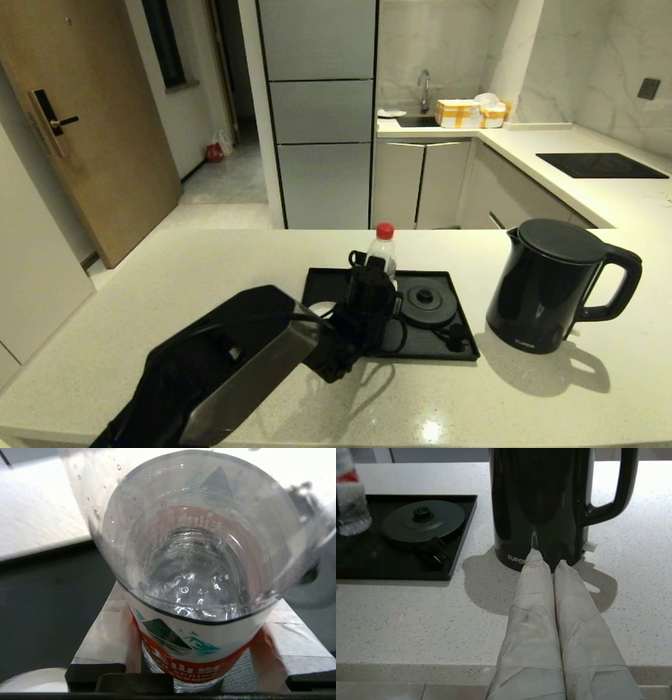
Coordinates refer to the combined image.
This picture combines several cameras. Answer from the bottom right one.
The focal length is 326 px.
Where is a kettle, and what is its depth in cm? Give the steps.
Pixel: (542, 489)
Endpoints: (491, 491), (633, 491)
Size in the image = 633 − 491 = 142 px
Physical size ≈ 17.4 cm
Depth = focal length × physical size / size in the image = 326 × 17.4 / 142 = 39.9 cm
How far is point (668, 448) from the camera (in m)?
1.240
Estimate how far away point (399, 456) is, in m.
1.845
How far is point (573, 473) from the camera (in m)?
0.379
